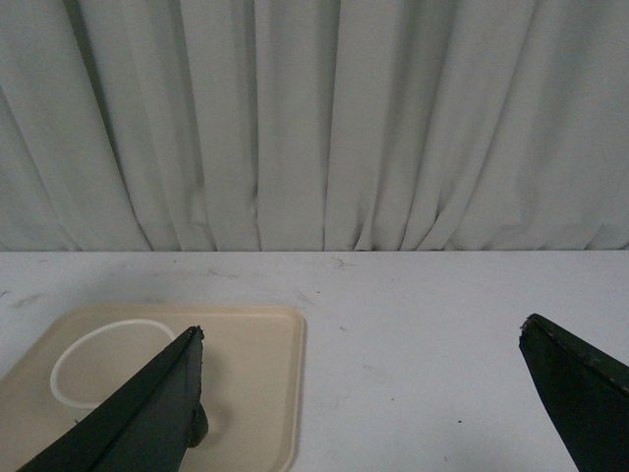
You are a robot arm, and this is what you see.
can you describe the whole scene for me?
a pale, scuffed tabletop sits in front of a light grey pleated curtain. on the left there's a beige tray with a round white-rimmed item in it and something dark partly hidden behind a gripper finger. two dark gripper fingers poke in from the bottom, and the right side of the table is mostly bare.

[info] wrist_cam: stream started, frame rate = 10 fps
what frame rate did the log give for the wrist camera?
10 fps

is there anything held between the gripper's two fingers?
no, the fingers are wide apart and there's nothing gripped between them.

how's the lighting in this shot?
it's soft and fairly even, bright enough to see the table and the curtain clearly.

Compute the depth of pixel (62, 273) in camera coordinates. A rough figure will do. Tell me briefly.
In camera coordinates, pixel (62, 273) has a depth of 60 centimetres.

